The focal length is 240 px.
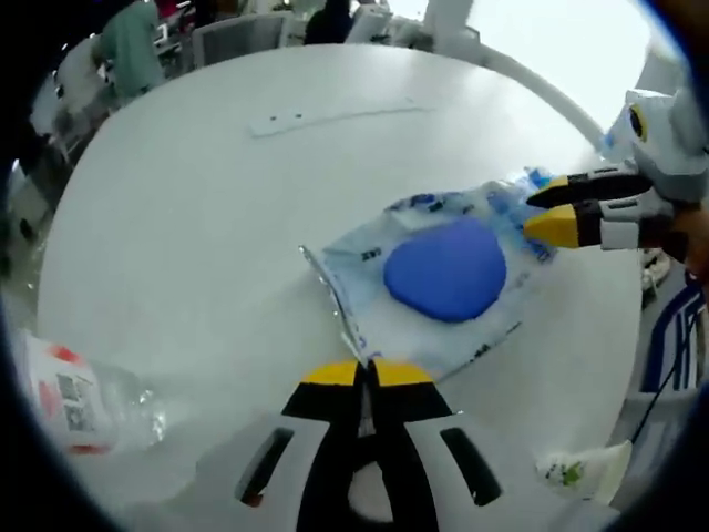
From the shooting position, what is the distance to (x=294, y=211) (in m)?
0.178

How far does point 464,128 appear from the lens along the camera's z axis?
1.017 feet

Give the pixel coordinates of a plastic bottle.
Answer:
(78, 388)

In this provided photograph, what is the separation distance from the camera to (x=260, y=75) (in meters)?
0.337

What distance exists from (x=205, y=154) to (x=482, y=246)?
0.295 metres

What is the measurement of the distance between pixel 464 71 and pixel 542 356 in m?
1.017

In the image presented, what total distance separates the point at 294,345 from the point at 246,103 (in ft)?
1.140

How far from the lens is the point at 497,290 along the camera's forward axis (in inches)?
6.13

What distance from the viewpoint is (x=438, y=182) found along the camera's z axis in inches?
8.74

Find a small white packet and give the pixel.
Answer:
(576, 471)

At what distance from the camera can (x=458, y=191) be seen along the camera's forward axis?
0.221m

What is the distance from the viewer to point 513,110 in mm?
488

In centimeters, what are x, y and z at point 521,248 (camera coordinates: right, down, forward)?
(14.3, -1.1, 17.9)

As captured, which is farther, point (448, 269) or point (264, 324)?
point (448, 269)

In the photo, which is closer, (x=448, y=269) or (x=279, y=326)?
(x=279, y=326)

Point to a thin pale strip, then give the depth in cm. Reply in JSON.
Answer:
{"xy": [332, 114], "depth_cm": 26.2}

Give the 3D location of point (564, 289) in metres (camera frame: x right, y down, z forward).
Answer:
(0.219, 0.031, 0.186)

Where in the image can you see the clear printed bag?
(438, 283)

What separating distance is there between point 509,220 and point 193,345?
0.274m

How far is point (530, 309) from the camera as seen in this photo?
167 millimetres

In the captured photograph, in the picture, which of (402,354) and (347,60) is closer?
(402,354)
